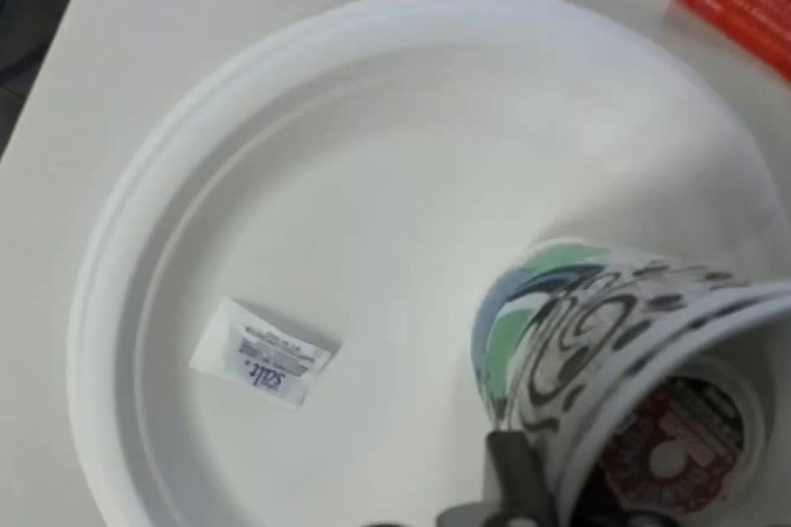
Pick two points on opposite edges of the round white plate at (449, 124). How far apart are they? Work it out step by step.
Real size ~ 21.1 cm
Opposite edges: (84, 470), (669, 55)
Size in pixels = sqrt((669 - 84)**2 + (470 - 55)**2) = 717 px
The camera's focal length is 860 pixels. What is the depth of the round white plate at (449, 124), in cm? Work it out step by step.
Distance = focal length * real size / size in pixels = 860 * 21.1 / 717 = 25.3 cm
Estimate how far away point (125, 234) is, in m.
0.251
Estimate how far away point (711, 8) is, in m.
0.253
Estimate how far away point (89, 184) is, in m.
0.253
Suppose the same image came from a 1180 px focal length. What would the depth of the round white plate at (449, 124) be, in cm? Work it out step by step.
Distance = focal length * real size / size in pixels = 1180 * 21.1 / 717 = 34.7 cm
